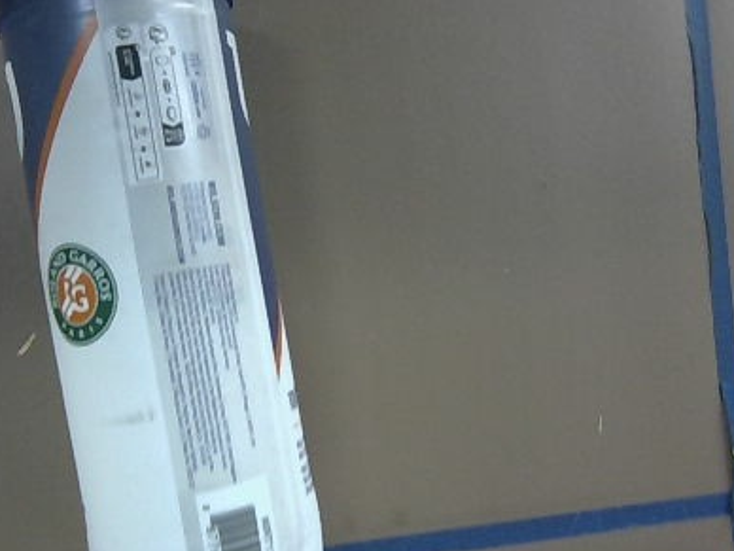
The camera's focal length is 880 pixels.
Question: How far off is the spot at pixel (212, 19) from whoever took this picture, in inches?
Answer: 10.1 inches.

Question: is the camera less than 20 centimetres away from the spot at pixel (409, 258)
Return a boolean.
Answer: False

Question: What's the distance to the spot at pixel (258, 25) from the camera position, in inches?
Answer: 12.8 inches.

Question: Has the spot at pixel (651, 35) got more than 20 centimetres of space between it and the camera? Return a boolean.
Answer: True

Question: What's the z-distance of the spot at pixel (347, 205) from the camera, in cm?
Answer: 33.5 centimetres.

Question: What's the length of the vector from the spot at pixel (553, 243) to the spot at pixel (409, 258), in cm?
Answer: 6.0 centimetres.

